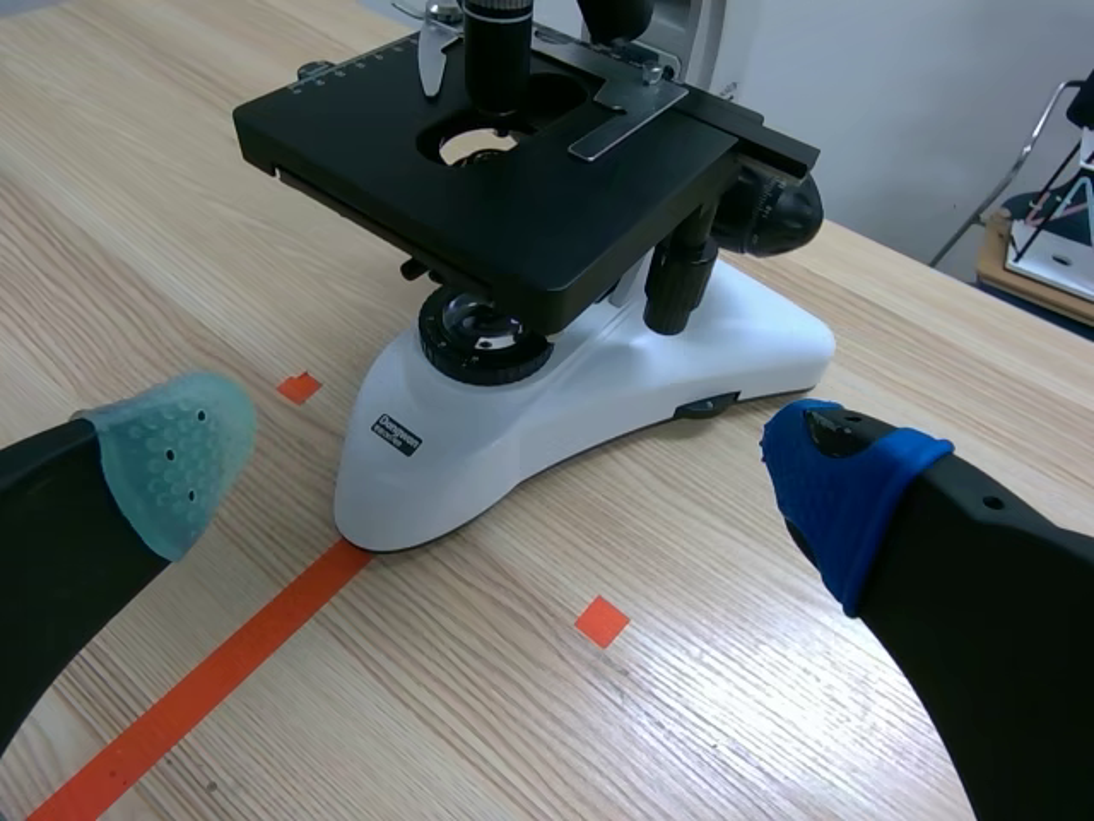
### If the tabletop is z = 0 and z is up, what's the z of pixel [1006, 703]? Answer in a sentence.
It's 23.8 cm up.

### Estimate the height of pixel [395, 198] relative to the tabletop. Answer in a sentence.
It's 18.5 cm up.

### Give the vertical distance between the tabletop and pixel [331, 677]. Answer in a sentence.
Its height is 0.0 cm.

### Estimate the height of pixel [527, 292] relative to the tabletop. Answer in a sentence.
It's 18.2 cm up.

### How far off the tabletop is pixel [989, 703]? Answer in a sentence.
Its height is 23.5 cm.

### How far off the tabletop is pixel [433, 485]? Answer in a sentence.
Its height is 4.8 cm.

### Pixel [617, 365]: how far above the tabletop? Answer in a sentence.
It's 6.1 cm up.

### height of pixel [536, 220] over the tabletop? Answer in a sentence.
It's 18.6 cm up.

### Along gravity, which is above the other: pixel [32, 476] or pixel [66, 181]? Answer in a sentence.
It's pixel [32, 476].

